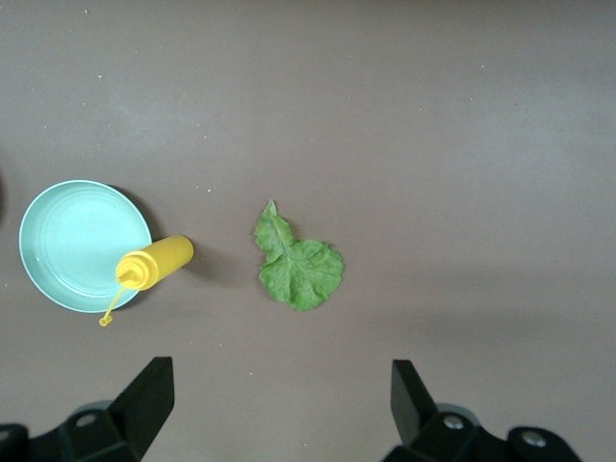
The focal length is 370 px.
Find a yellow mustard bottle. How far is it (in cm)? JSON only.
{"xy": [144, 267], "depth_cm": 41.7}
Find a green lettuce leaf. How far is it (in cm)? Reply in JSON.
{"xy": [302, 271], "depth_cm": 55.6}
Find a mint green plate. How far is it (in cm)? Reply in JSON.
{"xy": [80, 225], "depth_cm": 56.1}
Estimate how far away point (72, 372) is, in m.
0.600
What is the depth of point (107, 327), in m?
0.588
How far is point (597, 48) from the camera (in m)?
0.509
